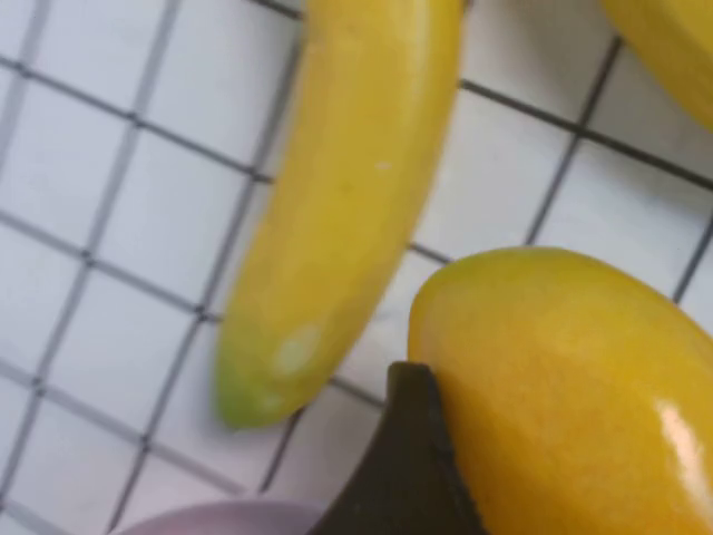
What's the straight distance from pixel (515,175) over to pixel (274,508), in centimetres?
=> 11.8 cm
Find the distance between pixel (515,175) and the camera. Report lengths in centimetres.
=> 18.8 cm
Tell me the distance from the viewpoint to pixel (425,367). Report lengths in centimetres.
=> 11.1 cm
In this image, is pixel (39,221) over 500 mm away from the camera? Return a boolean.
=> false
